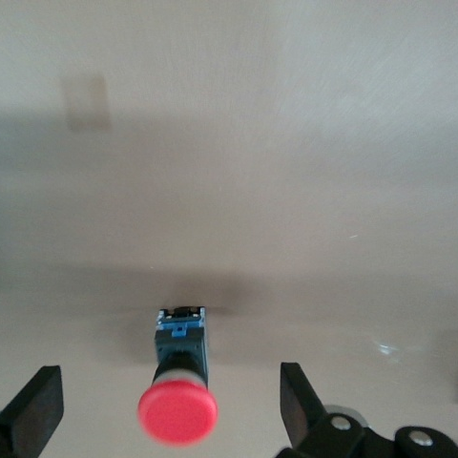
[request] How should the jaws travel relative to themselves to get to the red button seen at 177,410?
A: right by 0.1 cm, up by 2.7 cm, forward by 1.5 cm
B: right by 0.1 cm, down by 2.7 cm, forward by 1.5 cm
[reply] B: right by 0.1 cm, down by 2.7 cm, forward by 1.5 cm
